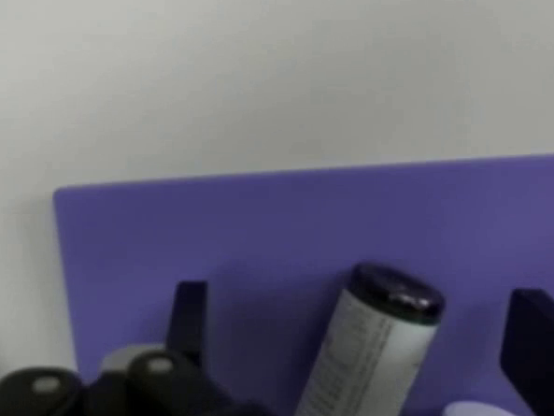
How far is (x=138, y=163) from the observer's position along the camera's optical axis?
0.571ft

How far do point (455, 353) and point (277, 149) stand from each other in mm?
73

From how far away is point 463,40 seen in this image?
0.17 metres

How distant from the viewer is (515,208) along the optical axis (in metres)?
0.18

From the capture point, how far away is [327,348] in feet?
0.55

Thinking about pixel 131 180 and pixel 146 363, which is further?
pixel 131 180

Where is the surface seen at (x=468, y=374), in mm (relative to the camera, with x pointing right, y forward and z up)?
(52, 187, -45)

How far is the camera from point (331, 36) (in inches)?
6.66

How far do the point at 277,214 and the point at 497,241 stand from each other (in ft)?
0.19

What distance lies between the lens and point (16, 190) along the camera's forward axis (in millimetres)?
175

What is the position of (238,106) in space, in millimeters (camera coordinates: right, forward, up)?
(-10, 172, 25)

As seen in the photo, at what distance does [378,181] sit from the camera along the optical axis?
0.18 metres

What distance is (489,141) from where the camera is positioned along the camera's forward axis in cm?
17.5

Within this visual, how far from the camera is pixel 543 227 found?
0.590 feet

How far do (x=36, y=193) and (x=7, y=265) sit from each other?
22 millimetres

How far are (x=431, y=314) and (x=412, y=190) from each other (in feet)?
0.11

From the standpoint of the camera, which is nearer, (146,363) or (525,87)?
(146,363)

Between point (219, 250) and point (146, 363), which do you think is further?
point (219, 250)

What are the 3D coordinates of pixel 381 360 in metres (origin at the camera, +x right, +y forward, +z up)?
(0.024, 0.161, -0.036)

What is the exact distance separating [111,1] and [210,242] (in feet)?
0.21
